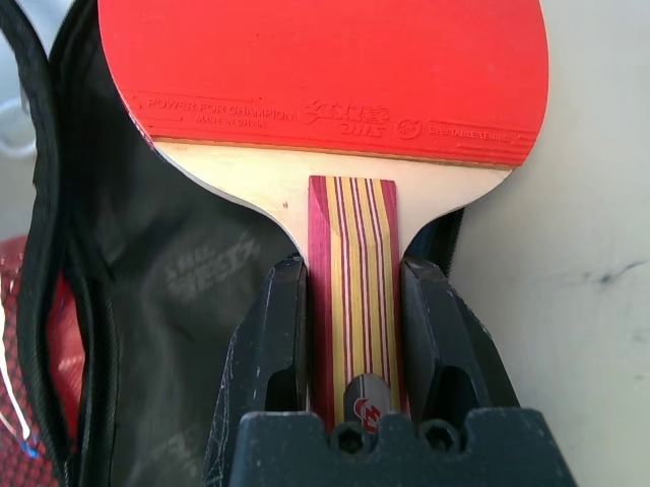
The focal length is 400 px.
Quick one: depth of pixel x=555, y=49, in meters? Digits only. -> 0.158
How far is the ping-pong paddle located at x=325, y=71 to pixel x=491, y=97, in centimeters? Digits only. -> 5.2
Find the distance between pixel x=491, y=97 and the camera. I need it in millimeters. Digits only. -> 123
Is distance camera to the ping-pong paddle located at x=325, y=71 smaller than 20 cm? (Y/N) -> Y.
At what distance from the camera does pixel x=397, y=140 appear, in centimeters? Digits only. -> 11.7
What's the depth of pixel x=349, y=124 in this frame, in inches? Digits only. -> 4.6
